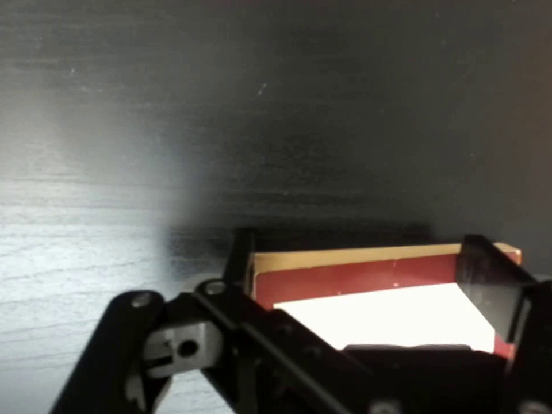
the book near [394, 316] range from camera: 17 cm
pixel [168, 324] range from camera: 11 cm
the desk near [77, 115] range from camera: 15 cm
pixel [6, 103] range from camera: 14 cm
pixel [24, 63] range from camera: 14 cm
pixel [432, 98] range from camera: 16 cm
